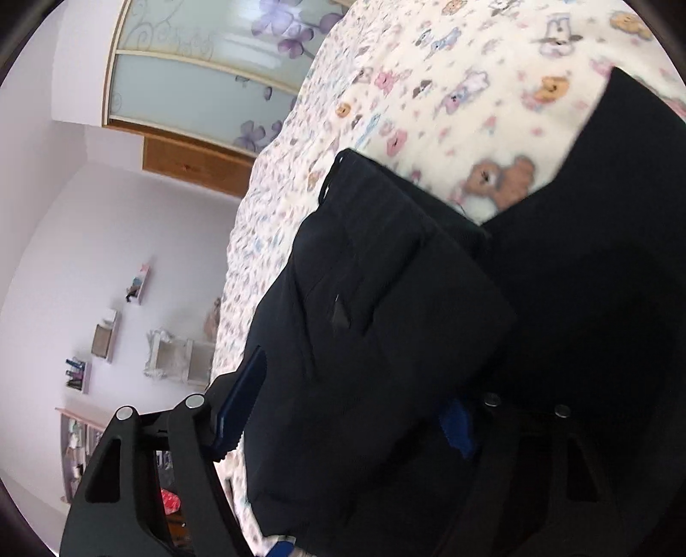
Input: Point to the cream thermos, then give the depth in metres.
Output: I can't find the cream thermos in this picture.
Input: Can you measure the spot at (x=159, y=147) to the spot at (x=250, y=286)? Reply in plain English.
Output: They're about 3.02 meters apart.
Input: Say the depth of the spot at (x=296, y=94). Reply in plain English.
Output: It's roughly 1.65 meters from the lens.
Input: Is the separation between the bedspread at (x=450, y=99) and the camera under 0.3 meters? Return a boolean.
Output: true
